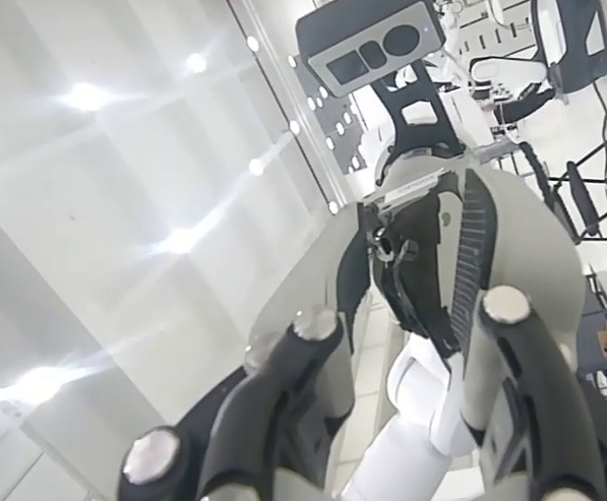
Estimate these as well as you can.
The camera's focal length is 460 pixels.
Point <136, 139> has a depth from the camera of 18.6 ft.
Looking through the camera, point <426, 126> is about 0.8 ft away.
The camera is separated from point <110, 394> by 16.5 ft.
The camera is separated from point <582, 2> by 7.1 ft.
From the viewpoint of this photo, point <166, 365> is 17.8 ft away.
By my estimate, point <250, 273> is 21.2 ft from the camera.
As the crow flies, point <250, 273> to point <157, 368> is 5.4 ft.
